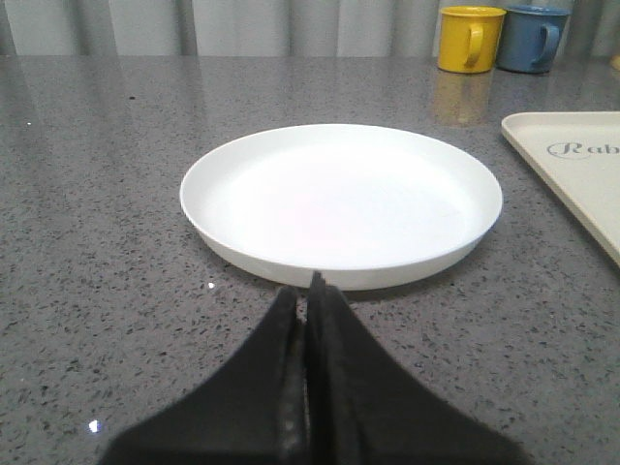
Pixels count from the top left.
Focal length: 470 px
Input: what is distance between the white plate at (341,203) and the surface at (36,442)
Output: 7.5 inches
Input: what is distance between the surface at (322,27) and the surface at (215,47)
Output: 6.0 inches
Input: what is distance between the surface at (583,248) and the surface at (564,338)
Output: 3.0 inches
